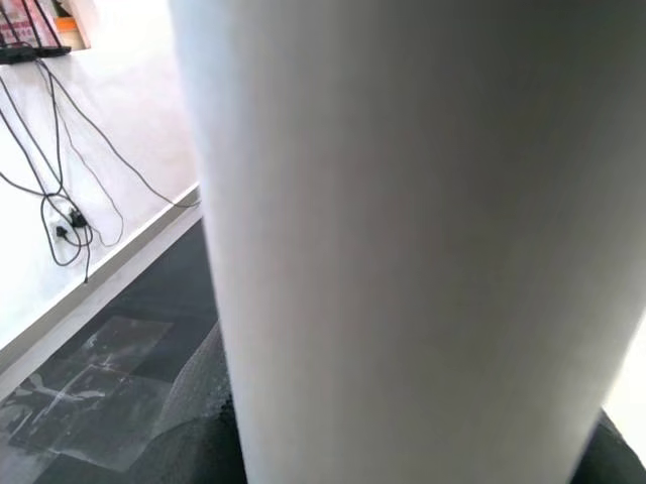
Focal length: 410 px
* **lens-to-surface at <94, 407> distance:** 11 inches
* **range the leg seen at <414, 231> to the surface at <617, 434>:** 2 inches
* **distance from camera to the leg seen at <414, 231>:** 2 inches
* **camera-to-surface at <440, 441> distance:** 2 inches
